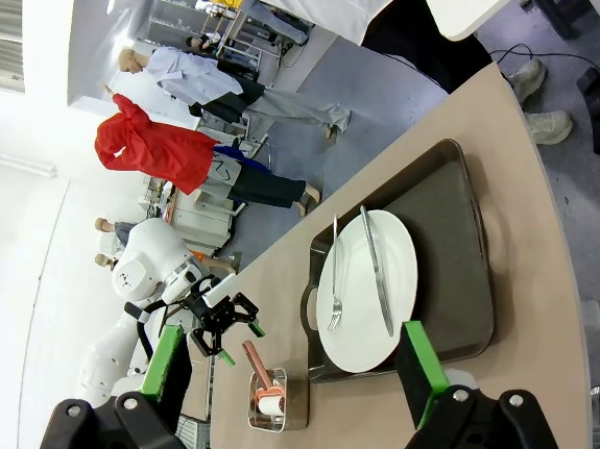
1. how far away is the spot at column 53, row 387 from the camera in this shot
3.762 meters
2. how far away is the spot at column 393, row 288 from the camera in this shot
0.524 meters
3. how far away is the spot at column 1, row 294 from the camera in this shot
3.781 meters
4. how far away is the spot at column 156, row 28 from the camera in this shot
5.037 meters
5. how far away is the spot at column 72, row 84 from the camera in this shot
3.852 meters
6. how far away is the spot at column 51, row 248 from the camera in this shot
4.476 meters
